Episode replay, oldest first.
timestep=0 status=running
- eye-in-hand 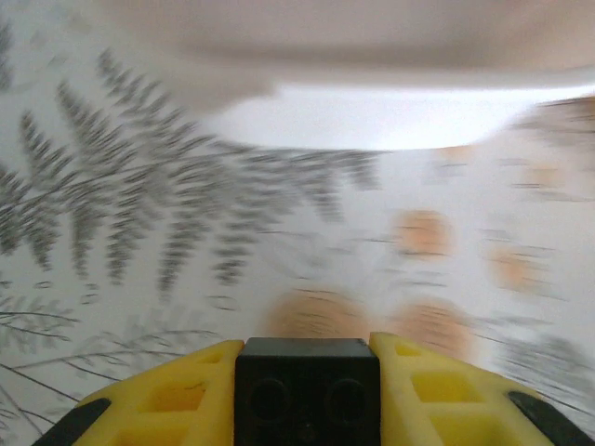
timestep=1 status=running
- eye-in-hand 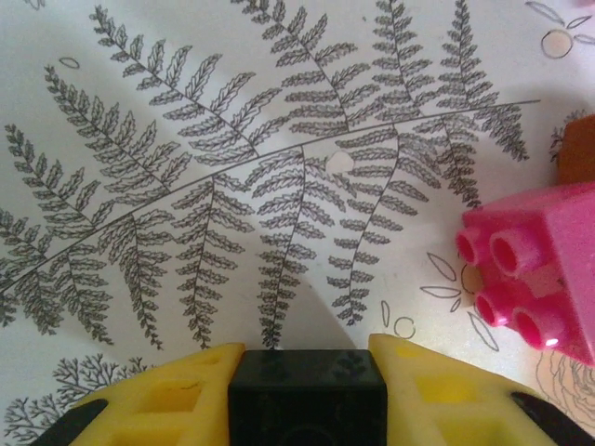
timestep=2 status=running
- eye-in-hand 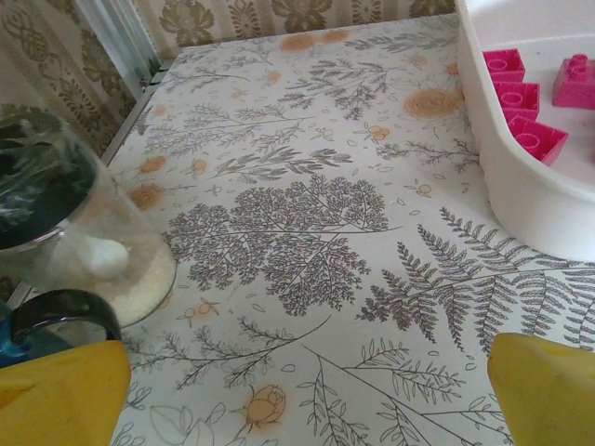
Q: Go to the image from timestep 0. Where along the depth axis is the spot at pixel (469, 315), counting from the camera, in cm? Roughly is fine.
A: 13
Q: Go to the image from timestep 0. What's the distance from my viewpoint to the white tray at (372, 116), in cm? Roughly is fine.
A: 14
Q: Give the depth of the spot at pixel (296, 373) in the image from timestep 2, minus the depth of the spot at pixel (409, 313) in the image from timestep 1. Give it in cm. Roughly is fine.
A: 8
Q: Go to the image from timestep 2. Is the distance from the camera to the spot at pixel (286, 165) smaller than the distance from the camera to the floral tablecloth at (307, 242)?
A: No.
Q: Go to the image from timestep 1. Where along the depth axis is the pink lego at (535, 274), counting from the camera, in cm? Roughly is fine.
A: 7
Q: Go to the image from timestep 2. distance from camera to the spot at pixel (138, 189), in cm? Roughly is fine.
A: 29
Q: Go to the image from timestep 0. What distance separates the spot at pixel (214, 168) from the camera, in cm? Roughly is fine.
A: 14
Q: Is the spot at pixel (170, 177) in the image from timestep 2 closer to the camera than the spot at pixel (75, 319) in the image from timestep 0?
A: No.
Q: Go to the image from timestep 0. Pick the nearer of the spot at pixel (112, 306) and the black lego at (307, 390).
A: black lego at (307, 390)
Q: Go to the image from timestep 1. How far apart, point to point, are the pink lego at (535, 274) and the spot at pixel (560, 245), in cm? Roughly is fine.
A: 1
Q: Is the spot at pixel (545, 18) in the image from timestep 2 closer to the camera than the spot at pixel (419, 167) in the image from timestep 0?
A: No.
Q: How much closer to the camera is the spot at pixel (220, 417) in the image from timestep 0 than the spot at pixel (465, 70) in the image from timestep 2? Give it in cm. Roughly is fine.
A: 19
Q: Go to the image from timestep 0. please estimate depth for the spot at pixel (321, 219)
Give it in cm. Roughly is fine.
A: 14
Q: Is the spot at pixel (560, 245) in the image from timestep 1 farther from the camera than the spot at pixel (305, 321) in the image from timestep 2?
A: No.
